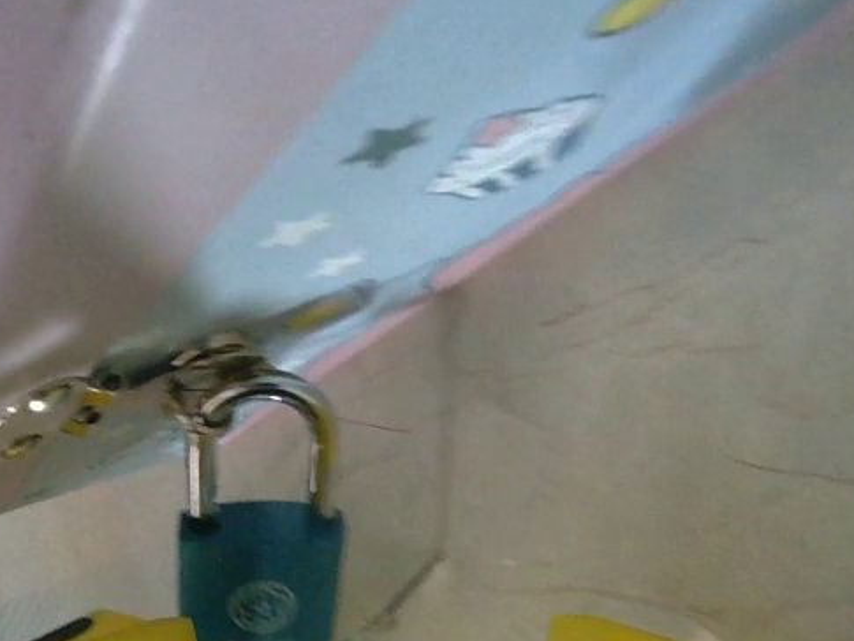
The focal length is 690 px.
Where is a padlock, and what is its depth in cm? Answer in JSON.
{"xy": [257, 560], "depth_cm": 10.2}
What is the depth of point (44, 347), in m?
0.07
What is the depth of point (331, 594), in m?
0.11
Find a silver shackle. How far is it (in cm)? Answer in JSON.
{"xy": [279, 388], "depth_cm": 9.2}
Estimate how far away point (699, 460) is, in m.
0.09
